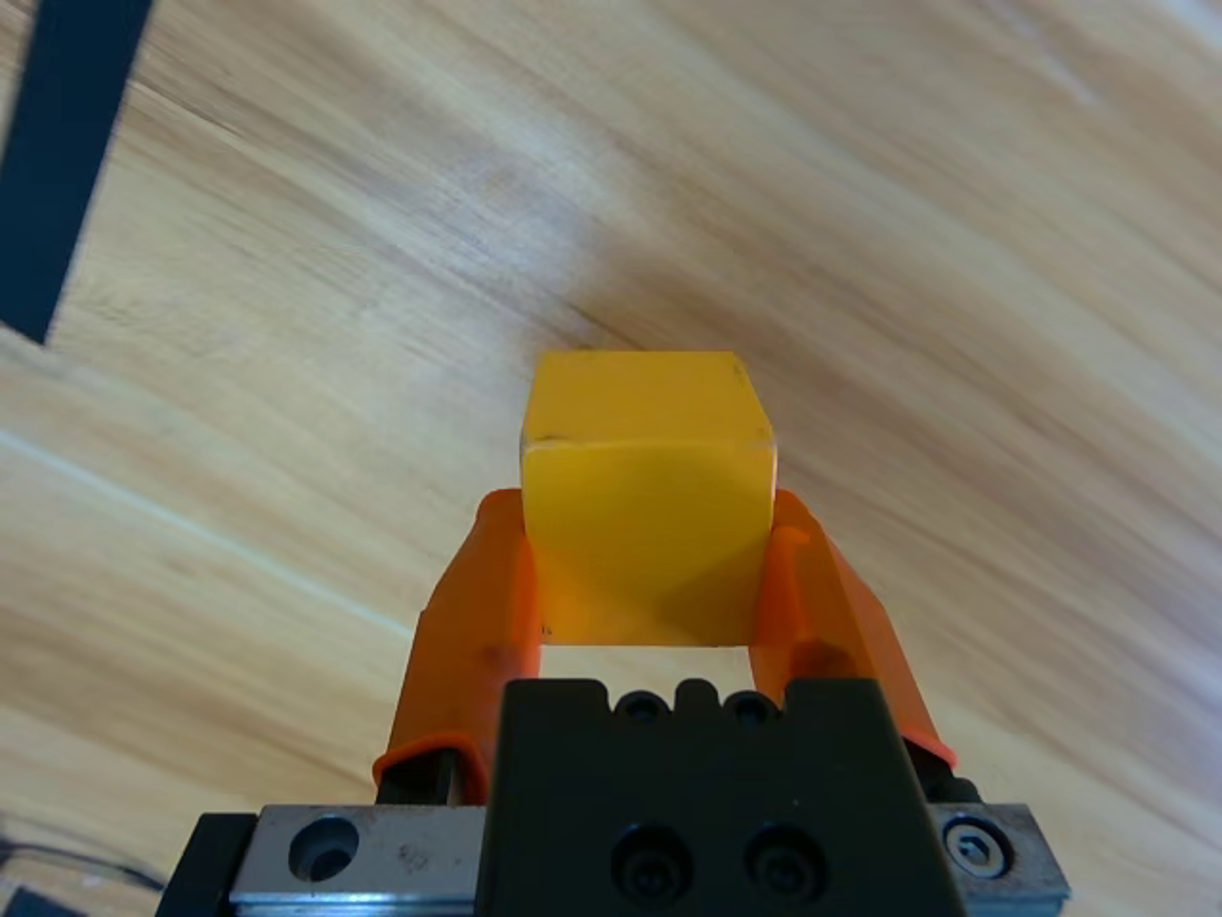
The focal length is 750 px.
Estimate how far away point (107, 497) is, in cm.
19.3
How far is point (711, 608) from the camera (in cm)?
13.3
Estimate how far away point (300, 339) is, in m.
0.174
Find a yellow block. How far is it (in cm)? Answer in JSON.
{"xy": [646, 447], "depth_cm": 11.8}
